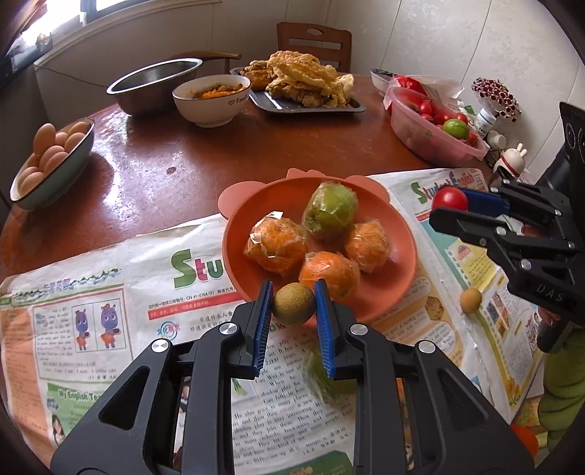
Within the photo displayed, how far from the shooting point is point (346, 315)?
9.1 cm

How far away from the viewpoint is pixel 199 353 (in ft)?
0.206

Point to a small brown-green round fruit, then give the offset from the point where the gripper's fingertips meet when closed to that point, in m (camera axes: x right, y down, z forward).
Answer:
[293,305], offset (0.001, 0.000, -0.025)

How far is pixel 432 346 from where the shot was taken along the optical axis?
0.062 meters

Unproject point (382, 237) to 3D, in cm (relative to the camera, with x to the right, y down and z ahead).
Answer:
(6.9, 0.3, 16.3)

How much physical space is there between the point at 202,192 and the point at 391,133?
32.8 cm

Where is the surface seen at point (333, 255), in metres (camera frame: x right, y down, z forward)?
(0.027, 0.014, 0.143)

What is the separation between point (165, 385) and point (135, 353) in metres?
0.109

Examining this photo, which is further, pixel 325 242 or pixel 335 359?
pixel 325 242

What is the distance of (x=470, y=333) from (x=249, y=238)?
9.09 inches

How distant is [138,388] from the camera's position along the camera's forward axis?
1.82 inches

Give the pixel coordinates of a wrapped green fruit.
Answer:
(330, 211)

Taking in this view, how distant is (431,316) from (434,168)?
0.252m

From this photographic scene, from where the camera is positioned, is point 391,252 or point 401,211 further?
point 401,211

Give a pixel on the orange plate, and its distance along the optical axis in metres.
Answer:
(402, 234), 0.185 metres

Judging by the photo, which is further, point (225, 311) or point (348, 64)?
point (348, 64)

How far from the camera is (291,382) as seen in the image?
12.8cm

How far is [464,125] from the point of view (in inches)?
9.91

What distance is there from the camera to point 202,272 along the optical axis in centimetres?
16.1

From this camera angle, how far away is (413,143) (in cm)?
30.2
